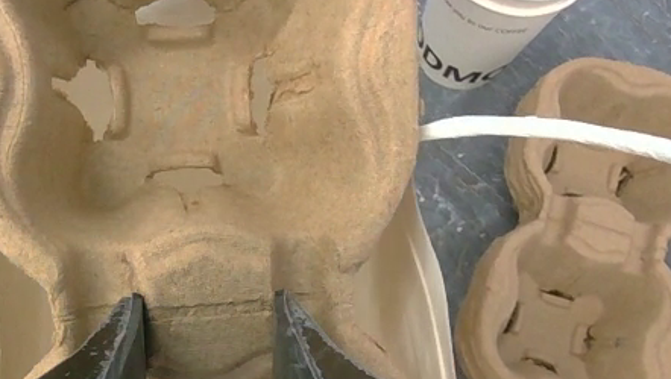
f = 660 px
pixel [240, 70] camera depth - 17 cm
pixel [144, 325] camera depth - 14 cm
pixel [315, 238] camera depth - 15 cm
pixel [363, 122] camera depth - 16 cm
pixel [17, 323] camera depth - 23 cm
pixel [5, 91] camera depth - 13 cm
